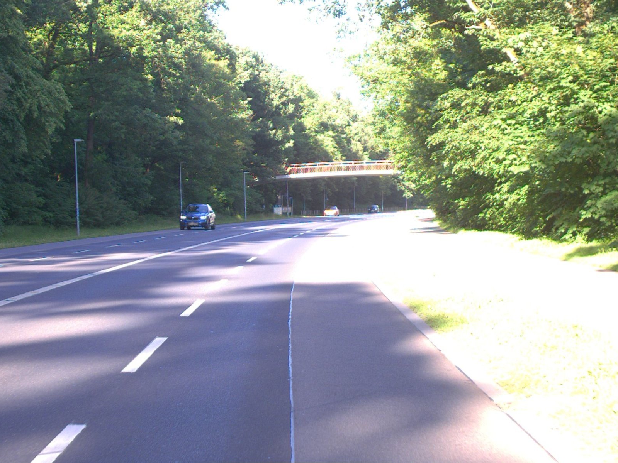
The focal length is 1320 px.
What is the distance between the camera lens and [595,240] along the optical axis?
37.3m

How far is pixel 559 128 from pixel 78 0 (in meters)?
32.4

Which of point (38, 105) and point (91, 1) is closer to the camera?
point (38, 105)

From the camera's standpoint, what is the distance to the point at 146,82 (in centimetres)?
7889

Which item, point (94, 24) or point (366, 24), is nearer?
point (366, 24)

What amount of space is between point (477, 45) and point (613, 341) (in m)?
36.6

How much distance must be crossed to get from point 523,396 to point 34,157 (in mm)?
67414

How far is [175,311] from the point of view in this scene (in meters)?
19.1

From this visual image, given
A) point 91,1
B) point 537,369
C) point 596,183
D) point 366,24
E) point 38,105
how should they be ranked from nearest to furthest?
point 537,369 < point 596,183 < point 366,24 < point 38,105 < point 91,1

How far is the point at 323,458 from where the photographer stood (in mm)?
8101

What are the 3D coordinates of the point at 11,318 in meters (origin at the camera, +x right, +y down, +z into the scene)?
(-4.02, 1.17, 17.80)

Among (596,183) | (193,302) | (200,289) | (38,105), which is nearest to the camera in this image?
(193,302)

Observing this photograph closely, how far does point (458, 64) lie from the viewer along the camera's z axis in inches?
2383

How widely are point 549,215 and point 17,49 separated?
3206cm

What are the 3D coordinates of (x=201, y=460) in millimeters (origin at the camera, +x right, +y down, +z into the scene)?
(-655, 1381, 8015)

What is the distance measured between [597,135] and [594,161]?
1306 mm

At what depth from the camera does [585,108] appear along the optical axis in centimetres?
3369

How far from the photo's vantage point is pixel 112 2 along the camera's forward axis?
7749 cm

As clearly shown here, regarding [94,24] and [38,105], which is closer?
[38,105]

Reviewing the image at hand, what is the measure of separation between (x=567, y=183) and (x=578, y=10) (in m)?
5.51

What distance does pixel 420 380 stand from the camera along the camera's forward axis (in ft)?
39.8

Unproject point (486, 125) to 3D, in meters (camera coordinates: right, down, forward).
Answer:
(6.28, -3.72, 46.83)

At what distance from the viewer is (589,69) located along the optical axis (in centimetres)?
3326
